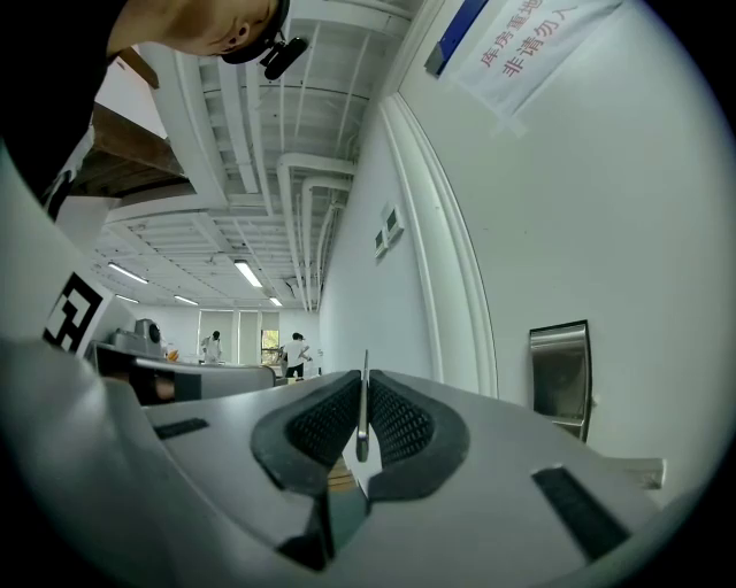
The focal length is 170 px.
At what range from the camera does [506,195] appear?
0.606 feet

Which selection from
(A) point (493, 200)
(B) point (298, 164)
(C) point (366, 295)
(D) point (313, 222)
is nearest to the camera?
(A) point (493, 200)

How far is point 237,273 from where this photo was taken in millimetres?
2649

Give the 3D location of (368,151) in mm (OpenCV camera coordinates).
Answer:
(5, -731, 772)

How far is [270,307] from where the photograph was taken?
11.281 ft

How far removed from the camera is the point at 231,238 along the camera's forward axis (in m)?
2.055

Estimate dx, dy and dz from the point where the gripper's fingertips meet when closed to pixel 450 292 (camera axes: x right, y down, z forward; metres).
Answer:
(0.148, -0.048, 0.173)

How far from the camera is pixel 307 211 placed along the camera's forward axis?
1409 mm

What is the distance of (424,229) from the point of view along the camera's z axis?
33.5cm

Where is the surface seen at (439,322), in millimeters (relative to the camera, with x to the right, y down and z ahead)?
(128, 58, 291)

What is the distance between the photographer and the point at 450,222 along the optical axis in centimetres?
28.8

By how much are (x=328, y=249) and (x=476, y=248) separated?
222.4 centimetres

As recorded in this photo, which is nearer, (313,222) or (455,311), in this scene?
(455,311)

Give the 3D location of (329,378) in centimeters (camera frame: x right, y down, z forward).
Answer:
(-2.2, 5.2, 9.4)

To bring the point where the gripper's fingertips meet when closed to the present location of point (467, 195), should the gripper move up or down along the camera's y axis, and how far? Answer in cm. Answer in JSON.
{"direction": "up", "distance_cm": 21.4}

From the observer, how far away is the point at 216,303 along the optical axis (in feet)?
10.470

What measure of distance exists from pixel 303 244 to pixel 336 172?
3.343 ft

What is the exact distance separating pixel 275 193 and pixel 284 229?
2.202ft

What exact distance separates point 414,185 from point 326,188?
117.2 centimetres

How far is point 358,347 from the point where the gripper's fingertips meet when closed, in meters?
0.863

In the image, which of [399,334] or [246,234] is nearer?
[399,334]

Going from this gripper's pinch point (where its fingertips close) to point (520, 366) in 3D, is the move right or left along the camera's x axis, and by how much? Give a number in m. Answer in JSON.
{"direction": "right", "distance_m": 0.200}

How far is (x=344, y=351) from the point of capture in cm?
131.2

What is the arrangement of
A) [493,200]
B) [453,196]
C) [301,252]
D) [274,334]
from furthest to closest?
[274,334] > [301,252] > [453,196] > [493,200]

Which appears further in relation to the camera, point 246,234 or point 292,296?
point 292,296

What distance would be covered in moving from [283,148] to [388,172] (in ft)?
2.821

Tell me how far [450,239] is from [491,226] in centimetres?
7.8
